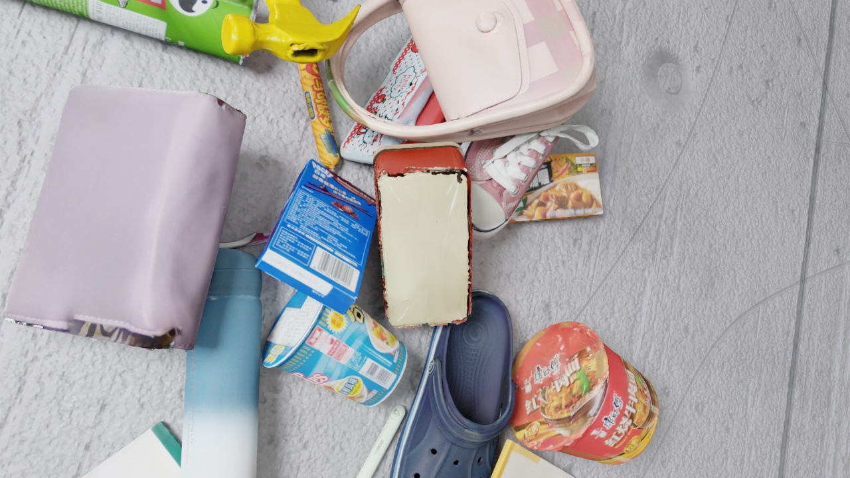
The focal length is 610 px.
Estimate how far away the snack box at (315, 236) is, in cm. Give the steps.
Edge pixels: (351, 183), (297, 291)
Real size ≈ 11.0 cm
Apparent size = √((351 − 297)² + (291 − 183)²) = 121 px
Depth = focal length × real size / apparent size = 610 × 11.0 / 121 = 55.5 cm
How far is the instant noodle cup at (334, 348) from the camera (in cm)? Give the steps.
Edge pixels: (275, 322), (404, 371)
Real size ≈ 12.9 cm
Apparent size = √((404 − 275)² + (371 − 322)²) = 138 px
Depth = focal length × real size / apparent size = 610 × 12.9 / 138 = 57.0 cm
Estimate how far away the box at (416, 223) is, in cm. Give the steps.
Edge pixels: (420, 143), (431, 326)
Real size ≈ 17.0 cm
Apparent size = √((431 − 420)² + (326 − 143)²) = 183 px
Depth = focal length × real size / apparent size = 610 × 17.0 / 183 = 56.7 cm
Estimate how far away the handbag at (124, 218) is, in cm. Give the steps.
Edge pixels: (155, 90), (97, 338)
Real size ≈ 20.5 cm
Apparent size = √((155 − 97)² + (338 − 90)²) = 255 px
Depth = focal length × real size / apparent size = 610 × 20.5 / 255 = 49.0 cm
